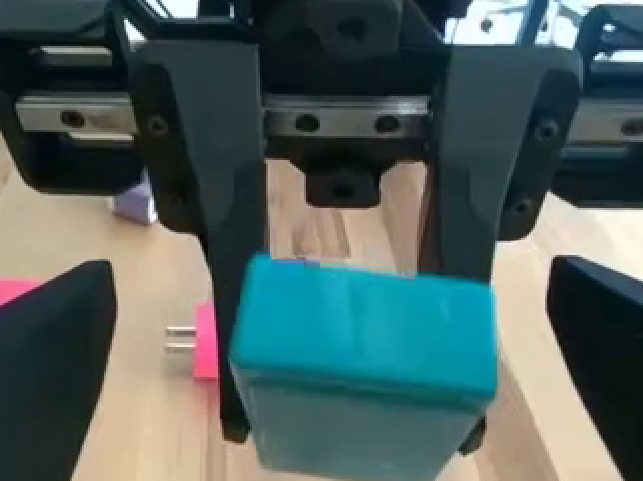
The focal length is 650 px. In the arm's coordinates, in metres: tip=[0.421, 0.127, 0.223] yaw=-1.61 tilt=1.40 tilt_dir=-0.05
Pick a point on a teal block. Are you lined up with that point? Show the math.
Teal block: at (362, 358)
Where the gripper would land if lowered straight down: below the picture
Gap right in the picture ~ 0.000 m
Gap up in the picture ~ -0.023 m (measured in the arm's xy plane; from this camera angle, the point appears above the landing spot)
Picture right, in the arm's axes = (cos(yaw), sin(yaw)) = (cos(-1.61), sin(-1.61)) = (-0.039, -0.999)
Picture up, in the arm's axes = (-sin(yaw), cos(yaw)) = (0.999, -0.039)
Move = gap right * picture right + gap up * picture up = 0.000 * (-0.039, -0.999) + (-0.023) * (0.999, -0.039) = (-0.023, 0.001) m
New position = tip + move = (0.421, 0.127) + (-0.023, 0.001) = (0.398, 0.128) m
Distance to move = sqrt((-0.023)**2 + 0.001**2) = 0.023 m
Lined up (within 0.02 m)? 0.023 >= 0.02, so no
